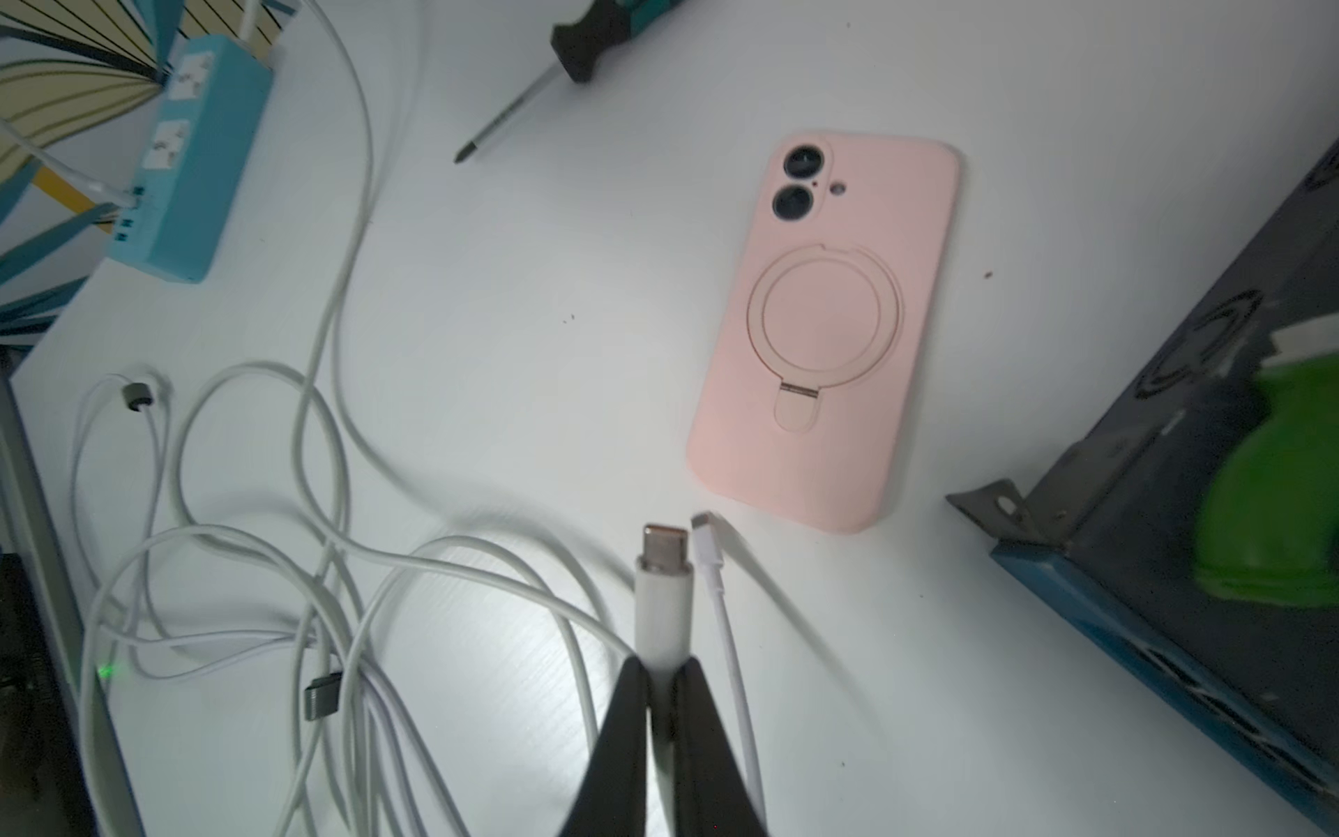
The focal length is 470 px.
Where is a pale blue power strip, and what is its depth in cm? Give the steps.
Position in the image: (164, 236)
Edge pixels: (152, 273), (236, 43)
Size in the image = sqrt((236 - 152)**2 + (273 - 43)**2) = 245 px
Physical size ~ 16.2 cm
Depth = focal length * physical size / size in the image = 470 * 16.2 / 245 = 31.1 cm
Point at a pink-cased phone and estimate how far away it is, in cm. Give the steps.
Position in the image: (792, 437)
Edge pixels: (774, 513), (869, 136)
Size in the image = sqrt((869 - 774)**2 + (513 - 136)**2) = 389 px
Physical size ~ 15.4 cm
Depth = focal length * physical size / size in the image = 470 * 15.4 / 389 = 18.6 cm
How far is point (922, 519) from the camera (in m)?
0.174
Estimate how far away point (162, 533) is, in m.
0.267
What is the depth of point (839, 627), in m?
0.175
